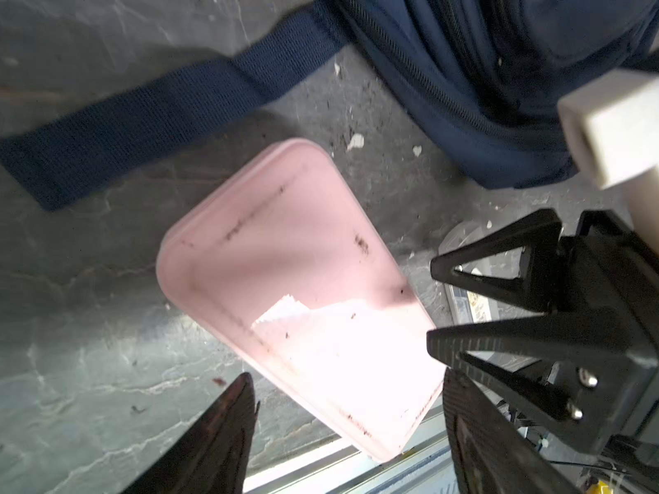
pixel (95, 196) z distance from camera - 11.9 centimeters.
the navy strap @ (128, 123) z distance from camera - 11.7 centimeters.
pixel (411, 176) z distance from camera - 19.2 centimeters.
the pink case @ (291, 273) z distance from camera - 13.3 centimeters.
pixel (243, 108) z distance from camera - 13.3 centimeters.
